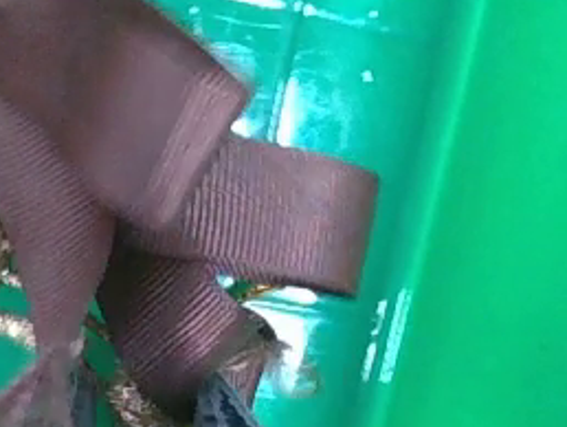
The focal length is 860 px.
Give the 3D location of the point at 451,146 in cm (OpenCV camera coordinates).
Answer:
(2.9, -1.2, 15.9)

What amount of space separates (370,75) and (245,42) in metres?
0.02

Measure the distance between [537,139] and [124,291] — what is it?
6.8 cm

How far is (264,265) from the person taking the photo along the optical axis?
0.13m

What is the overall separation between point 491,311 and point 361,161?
0.04 m

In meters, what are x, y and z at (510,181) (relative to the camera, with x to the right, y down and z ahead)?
(0.036, -0.005, 0.145)

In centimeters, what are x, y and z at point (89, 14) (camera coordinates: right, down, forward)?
(-2.5, -2.5, 10.8)

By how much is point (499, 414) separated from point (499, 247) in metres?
0.03

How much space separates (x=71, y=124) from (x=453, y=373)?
78 mm

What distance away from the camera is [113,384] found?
134 millimetres

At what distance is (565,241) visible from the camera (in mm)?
132

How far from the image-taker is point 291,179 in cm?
13.0

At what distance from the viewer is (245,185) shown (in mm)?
127

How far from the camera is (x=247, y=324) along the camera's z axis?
5.31 inches

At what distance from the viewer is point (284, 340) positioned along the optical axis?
15.9 centimetres

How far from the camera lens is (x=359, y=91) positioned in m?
0.16

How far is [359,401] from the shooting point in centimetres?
16.6

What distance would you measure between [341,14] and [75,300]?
7.4 cm
